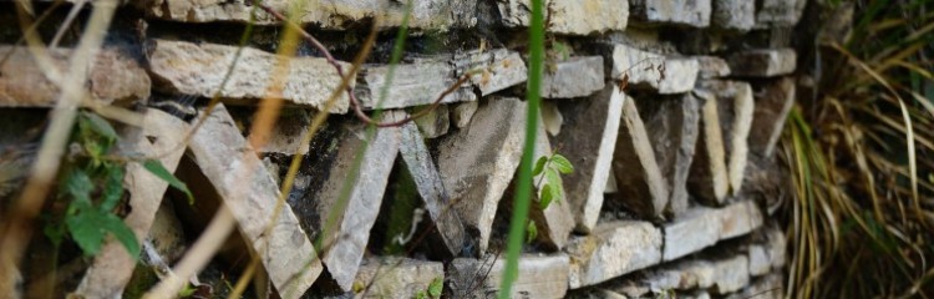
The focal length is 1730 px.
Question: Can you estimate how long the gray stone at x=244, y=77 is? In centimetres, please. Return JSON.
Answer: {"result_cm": 29}

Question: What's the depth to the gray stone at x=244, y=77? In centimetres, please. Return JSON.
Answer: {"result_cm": 248}

